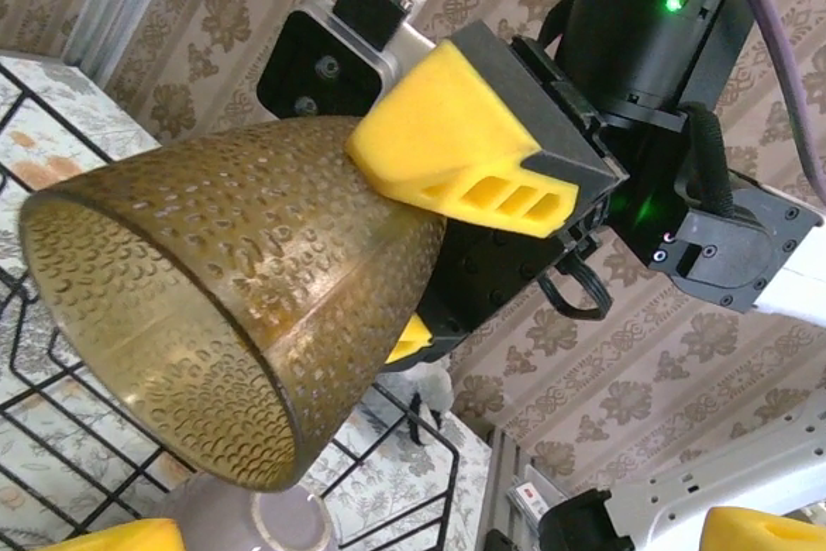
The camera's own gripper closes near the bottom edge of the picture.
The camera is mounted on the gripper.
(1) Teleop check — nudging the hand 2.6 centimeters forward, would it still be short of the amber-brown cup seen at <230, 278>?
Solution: No.
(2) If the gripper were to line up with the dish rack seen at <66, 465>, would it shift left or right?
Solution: Left.
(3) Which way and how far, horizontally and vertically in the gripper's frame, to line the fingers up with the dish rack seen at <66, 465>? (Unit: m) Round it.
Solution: 0.22 meters to the left, then 0.14 meters down.
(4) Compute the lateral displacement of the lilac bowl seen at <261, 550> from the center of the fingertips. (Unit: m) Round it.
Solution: 0.09 meters to the left.
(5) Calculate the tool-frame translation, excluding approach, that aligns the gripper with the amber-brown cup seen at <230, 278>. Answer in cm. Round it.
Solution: 3 centimeters to the left, then 4 centimeters up.
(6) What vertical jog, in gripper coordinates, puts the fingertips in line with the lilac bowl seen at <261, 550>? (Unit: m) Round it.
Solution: 0.15 meters down.
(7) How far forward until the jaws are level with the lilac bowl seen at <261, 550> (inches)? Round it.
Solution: Around 5 inches.
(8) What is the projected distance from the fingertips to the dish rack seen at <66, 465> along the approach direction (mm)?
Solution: Around 190 millimeters.
